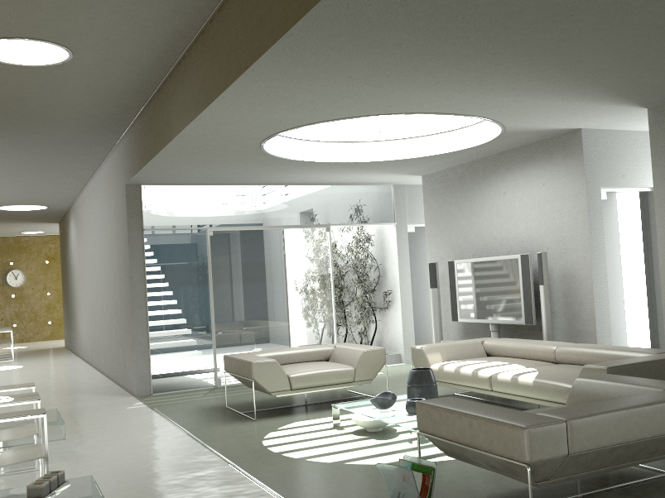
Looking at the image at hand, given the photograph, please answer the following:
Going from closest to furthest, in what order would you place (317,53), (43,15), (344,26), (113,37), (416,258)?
1. (344,26)
2. (317,53)
3. (43,15)
4. (113,37)
5. (416,258)

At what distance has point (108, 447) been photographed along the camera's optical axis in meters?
6.31

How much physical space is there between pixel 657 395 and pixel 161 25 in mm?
4244

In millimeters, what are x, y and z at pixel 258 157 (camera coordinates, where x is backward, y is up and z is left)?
(-8047, 998, 803)

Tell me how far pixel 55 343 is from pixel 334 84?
60.1ft

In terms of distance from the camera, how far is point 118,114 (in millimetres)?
8239

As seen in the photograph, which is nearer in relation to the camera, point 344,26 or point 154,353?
point 344,26

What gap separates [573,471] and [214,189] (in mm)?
7141

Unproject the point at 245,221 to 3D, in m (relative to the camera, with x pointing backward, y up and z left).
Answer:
(-10.06, 0.38, 1.18)

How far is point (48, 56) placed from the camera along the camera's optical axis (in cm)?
632

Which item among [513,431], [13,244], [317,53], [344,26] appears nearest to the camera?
[513,431]

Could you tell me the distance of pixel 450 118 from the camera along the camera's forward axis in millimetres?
7900

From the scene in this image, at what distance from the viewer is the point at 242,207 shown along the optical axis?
10.1 metres

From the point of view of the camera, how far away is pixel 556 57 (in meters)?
4.87

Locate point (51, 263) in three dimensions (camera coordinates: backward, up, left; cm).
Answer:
(-2319, -45, 877)

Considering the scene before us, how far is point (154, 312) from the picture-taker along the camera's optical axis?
9492mm

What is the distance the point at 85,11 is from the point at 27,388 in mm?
2790

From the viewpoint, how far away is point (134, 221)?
947cm

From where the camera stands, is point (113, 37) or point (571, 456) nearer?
point (571, 456)

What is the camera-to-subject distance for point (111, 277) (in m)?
11.0

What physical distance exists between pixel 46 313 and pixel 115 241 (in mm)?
14036

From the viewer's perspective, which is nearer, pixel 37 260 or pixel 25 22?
pixel 25 22

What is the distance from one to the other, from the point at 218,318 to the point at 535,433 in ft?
22.5
